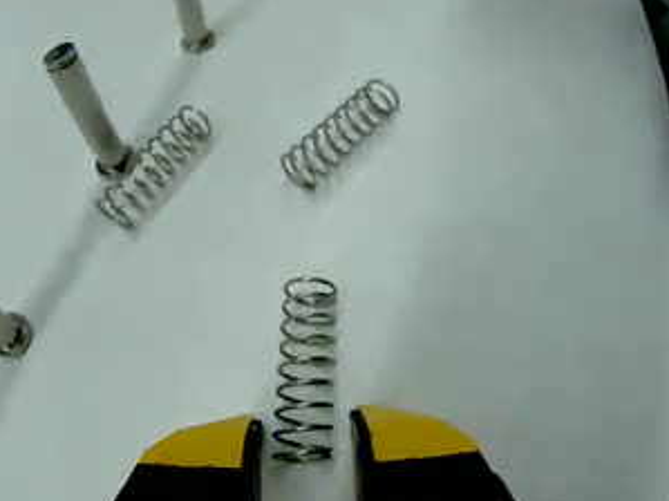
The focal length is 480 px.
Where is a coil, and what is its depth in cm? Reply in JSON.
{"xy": [303, 437], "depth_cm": 12.1}
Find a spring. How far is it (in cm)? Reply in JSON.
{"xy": [321, 150], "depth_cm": 17.2}
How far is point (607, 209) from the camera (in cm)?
15.5
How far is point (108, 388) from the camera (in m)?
0.131
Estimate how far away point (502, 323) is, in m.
0.135
